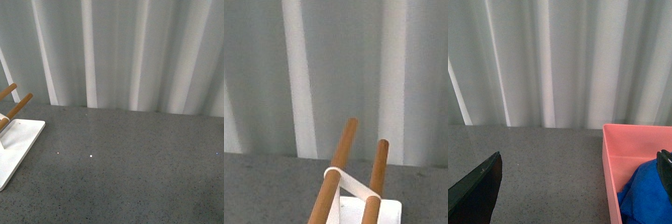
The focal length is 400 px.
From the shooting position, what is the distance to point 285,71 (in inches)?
26.35

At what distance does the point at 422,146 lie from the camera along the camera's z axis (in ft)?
2.167

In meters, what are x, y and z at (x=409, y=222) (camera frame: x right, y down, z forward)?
(0.099, 0.151, 0.533)

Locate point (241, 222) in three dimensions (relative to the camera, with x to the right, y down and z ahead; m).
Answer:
(-0.127, 0.149, 0.545)

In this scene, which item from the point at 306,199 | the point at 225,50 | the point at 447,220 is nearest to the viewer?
the point at 447,220

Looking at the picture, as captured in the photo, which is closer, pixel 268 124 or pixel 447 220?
pixel 447 220

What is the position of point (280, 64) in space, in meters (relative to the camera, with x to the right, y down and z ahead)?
(-0.087, -0.074, 0.670)

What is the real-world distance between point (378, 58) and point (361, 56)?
0.098 ft

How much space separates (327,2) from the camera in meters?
0.594

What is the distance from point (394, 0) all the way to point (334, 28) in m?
0.099

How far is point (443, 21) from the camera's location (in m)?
0.578

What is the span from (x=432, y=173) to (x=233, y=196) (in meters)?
0.314

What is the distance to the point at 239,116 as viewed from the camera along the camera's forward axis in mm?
699

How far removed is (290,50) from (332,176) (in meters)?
0.283

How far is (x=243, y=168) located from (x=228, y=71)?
15.6cm

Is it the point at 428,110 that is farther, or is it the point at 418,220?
the point at 428,110

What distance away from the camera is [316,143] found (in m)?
0.676

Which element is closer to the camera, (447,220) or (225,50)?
(447,220)

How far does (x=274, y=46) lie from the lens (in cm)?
66.1

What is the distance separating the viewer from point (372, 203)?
1.267 ft

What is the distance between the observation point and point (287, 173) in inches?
25.90

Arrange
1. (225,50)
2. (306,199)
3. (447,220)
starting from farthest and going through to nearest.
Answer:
(225,50) → (306,199) → (447,220)

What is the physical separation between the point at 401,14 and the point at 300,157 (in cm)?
30.3
